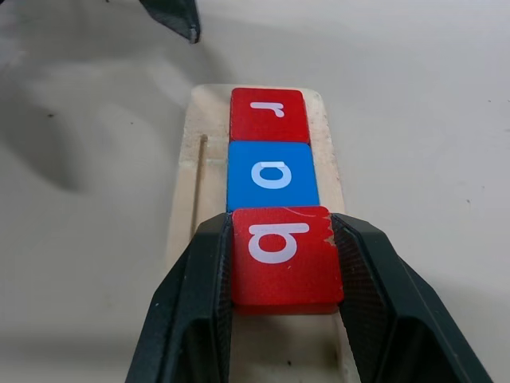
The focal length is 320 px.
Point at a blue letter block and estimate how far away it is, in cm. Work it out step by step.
Pixel: (269, 173)
Edge pixels: (228, 176), (315, 176)
Size in pixels = 315 - 228 = 87 px
True size: about 3.1 cm
Distance = focal length * true size / size in pixels = 320 * 3.1 / 87 = 11.4 cm
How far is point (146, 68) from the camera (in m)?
0.155
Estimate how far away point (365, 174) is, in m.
0.123
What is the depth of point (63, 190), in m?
0.114
